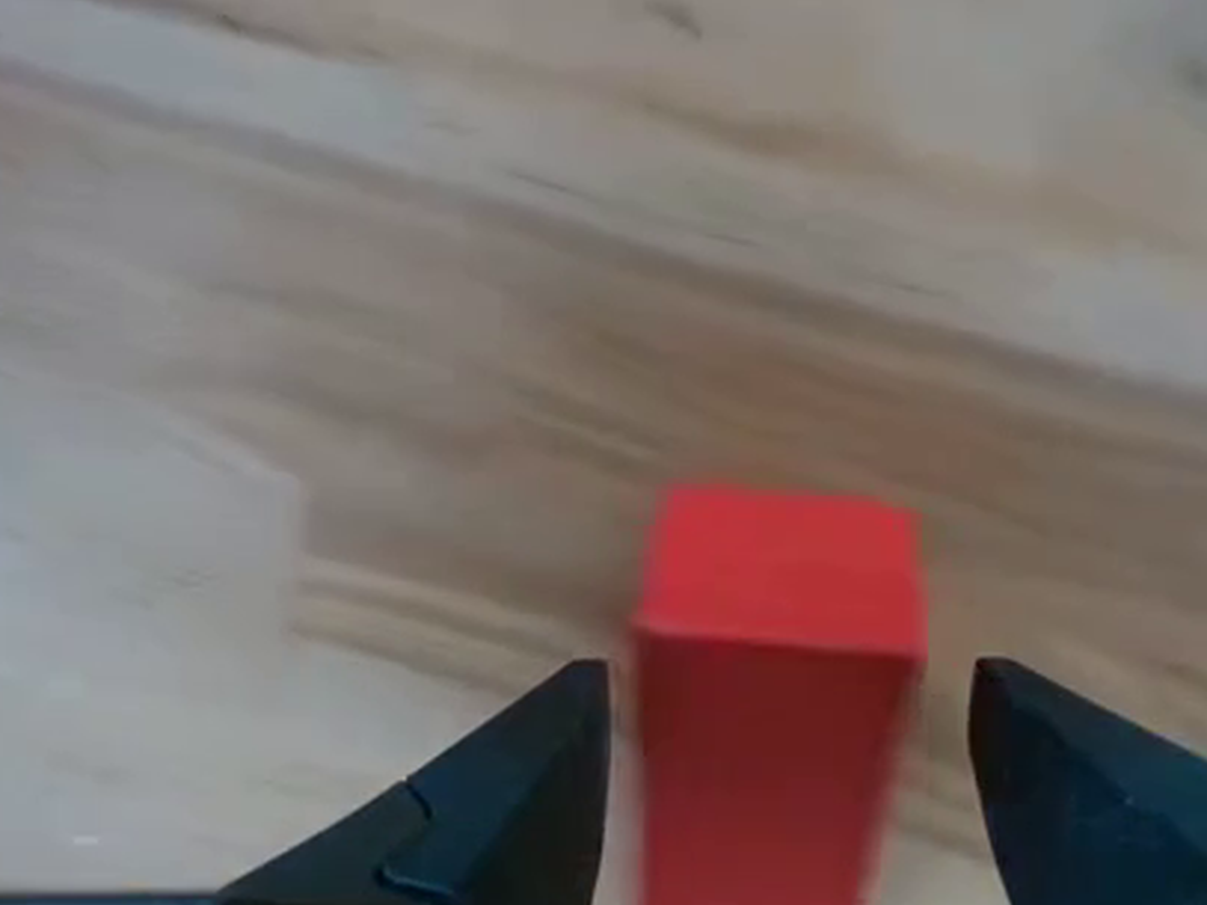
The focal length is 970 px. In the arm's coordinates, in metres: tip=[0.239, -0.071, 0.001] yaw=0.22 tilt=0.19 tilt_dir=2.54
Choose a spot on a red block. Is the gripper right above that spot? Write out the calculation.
Red block: at (781, 603)
Where the gripper would land: (803, 698)
Error right in the image ~ -0.002 m
Error up in the image ~ 0.012 m
Image right, in the arm's axes = (cos(yaw), sin(yaw)) = (cos(0.22), sin(0.22)) = (0.976, 0.218)
Image up, in the arm's axes = (-sin(yaw), cos(yaw)) = (-0.218, 0.976)
Move = error right * image right + error up * image up = -0.002 * (0.976, 0.218) + 0.012 * (-0.218, 0.976) = (-0.005, 0.011) m
Target = tip + move = (0.239, -0.071) + (-0.005, 0.011) = (0.234, -0.060) m
Length of the move = sqrt((-0.005)**2 + 0.011**2) = 0.012 m
Lined up (within 0.02 m)? 0.012 < 0.02, so yes
